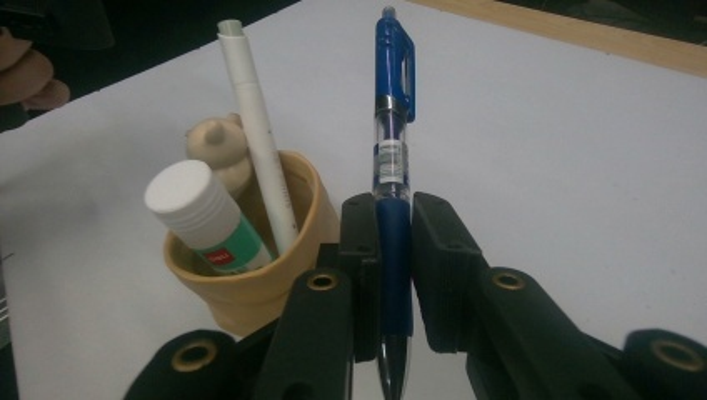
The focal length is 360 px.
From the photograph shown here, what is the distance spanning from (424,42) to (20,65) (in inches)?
13.74

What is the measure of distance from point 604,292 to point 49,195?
16.08 inches

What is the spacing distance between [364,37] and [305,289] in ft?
1.390

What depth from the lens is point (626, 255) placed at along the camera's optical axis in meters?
0.203

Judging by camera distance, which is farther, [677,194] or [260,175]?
[677,194]

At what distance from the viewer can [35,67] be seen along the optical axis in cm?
19.4

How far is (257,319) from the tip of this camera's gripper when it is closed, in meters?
0.083

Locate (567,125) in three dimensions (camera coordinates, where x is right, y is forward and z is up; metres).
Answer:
(0.167, 0.281, 0.058)

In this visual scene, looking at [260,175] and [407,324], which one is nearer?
[407,324]

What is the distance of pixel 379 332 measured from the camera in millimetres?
76

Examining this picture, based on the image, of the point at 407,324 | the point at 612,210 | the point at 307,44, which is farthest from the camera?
the point at 307,44

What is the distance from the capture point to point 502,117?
0.982 ft

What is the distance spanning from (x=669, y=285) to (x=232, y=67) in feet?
0.804

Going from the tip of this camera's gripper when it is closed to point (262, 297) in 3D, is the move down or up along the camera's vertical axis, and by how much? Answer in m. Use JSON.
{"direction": "down", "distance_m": 0.033}

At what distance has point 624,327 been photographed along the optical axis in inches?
6.99

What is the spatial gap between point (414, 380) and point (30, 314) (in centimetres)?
23.9

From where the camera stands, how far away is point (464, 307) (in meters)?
0.074

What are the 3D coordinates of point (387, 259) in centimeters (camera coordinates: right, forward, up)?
(0.8, 8.7, -1.4)

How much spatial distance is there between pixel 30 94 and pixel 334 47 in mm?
300

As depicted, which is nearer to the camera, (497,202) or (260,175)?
(260,175)

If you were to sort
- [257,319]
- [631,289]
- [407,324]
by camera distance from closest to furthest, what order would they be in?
1. [407,324]
2. [257,319]
3. [631,289]

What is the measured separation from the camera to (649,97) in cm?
29.1

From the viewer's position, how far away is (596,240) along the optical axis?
212 mm

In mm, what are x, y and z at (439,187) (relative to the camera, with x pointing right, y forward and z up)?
(60, 256, 9)

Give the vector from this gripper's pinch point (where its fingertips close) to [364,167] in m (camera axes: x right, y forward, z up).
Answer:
(0.000, 0.168, 0.032)

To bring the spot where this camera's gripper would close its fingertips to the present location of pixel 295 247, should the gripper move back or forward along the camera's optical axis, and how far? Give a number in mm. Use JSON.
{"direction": "forward", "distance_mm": 30}

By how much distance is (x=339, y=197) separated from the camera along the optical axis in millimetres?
261
